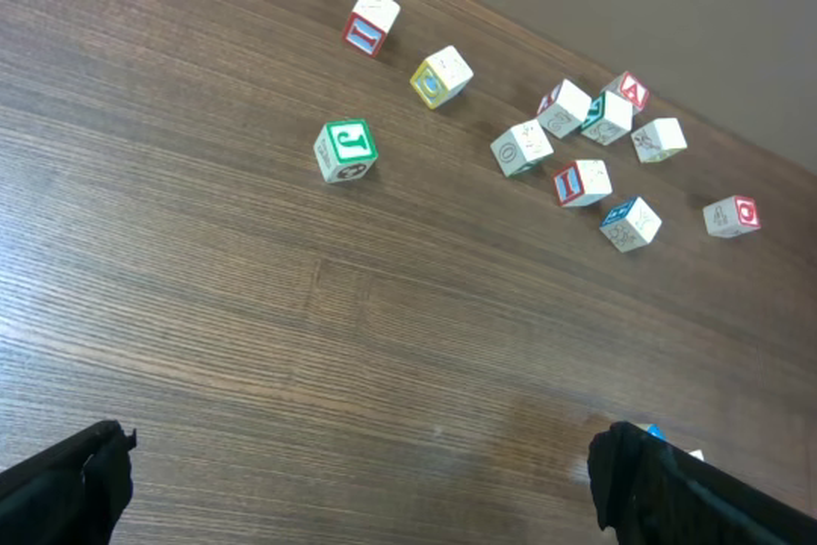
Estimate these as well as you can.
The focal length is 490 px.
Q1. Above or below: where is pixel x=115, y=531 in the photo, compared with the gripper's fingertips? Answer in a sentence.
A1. In the photo, pixel x=115, y=531 is below the gripper's fingertips.

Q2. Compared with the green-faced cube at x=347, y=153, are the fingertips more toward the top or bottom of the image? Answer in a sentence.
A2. The fingertips are nearer the bottom of the image than the green-faced cube at x=347, y=153.

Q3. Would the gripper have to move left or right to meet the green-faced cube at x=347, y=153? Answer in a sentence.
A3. For alignment with the green-faced cube at x=347, y=153, the direction of travel is left.

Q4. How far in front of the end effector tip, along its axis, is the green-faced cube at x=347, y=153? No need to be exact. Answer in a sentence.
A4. Counting only the direction the gripper points, the green-faced cube at x=347, y=153 is ahead of the jaw tips by 25 centimetres.

